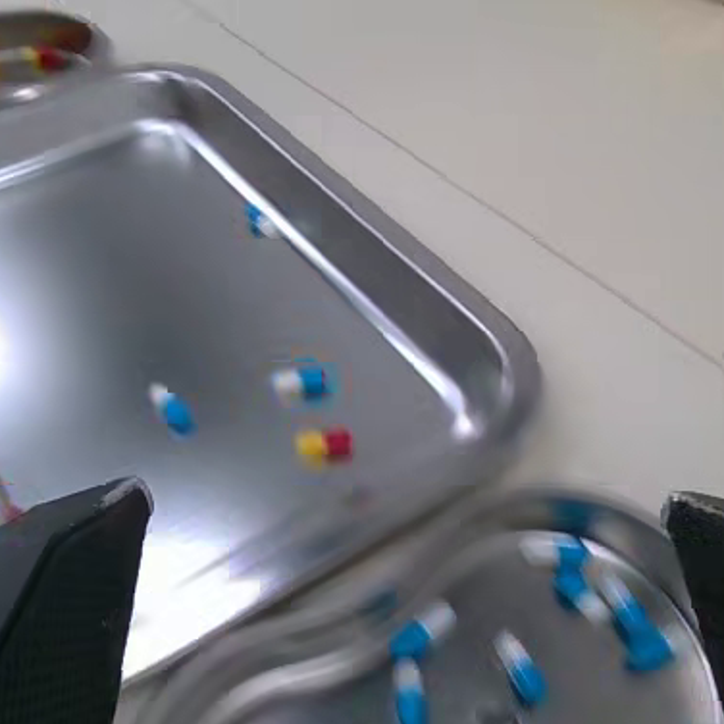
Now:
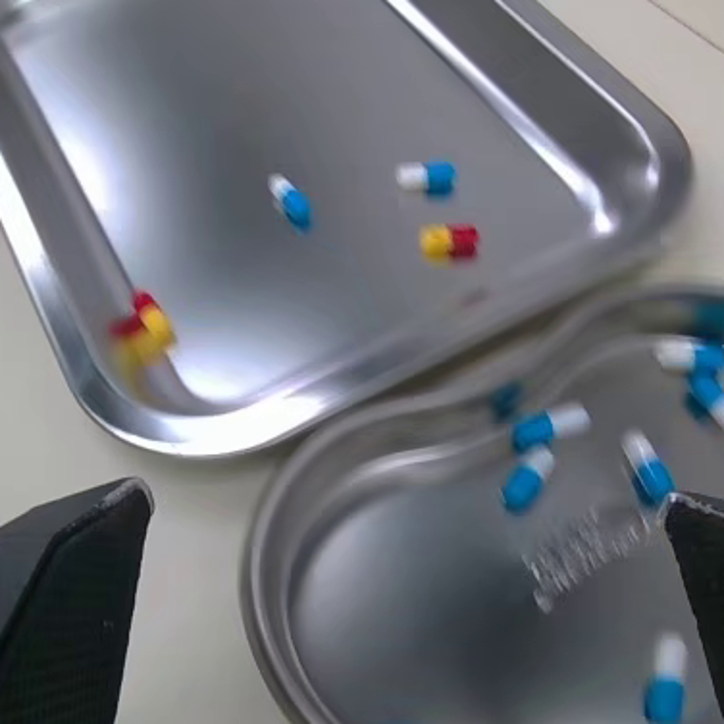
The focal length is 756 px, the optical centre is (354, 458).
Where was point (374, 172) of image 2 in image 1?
[247, 377]
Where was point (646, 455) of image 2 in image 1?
[518, 657]
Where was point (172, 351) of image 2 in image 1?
hidden
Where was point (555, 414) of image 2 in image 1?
[429, 622]
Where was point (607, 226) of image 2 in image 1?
[470, 429]
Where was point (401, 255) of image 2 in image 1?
[278, 460]
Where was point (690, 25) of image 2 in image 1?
[534, 237]
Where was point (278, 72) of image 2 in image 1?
[159, 279]
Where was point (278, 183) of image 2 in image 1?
[158, 393]
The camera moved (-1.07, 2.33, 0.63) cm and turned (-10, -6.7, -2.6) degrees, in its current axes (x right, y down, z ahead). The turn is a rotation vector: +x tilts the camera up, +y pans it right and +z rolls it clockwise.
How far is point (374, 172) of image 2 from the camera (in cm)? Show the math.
In image 1: (247, 377)
Lens distortion: small
Corrected for the turn = (247, 377) rotated by (10, 6.7, 2.6) degrees = (341, 238)
Disparity in y = 238 − 172 = 66 px
Pixels from centre = 238 − 458 = -220 px
Depth = (focal length × move down − pixels from centre × move ahead) ÷ disparity = (756 × 2.33 − (-220) × 0.63) ÷ 66 = (1761.48 − (-138.6)) ÷ 66 = 1900.08 ÷ 66 = 28.8 cm
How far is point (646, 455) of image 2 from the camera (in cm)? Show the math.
In image 1: (518, 657)
Lens distortion: small
Corrected for the turn = (518, 657) rotated by (10, 6.7, 2.6) degrees = (600, 534)
Disparity in y = 534 − 455 = 79 px
Pixels from centre = 534 − 458 = 76 px
Depth = (focal length × move down − pixels from centre × move ahead) ÷ disparity = (756 × 2.33 − 76 × 0.63) ÷ 79 = (1761.48 − 47.88) ÷ 79 = 1713.6 ÷ 79 = 21.7 cm
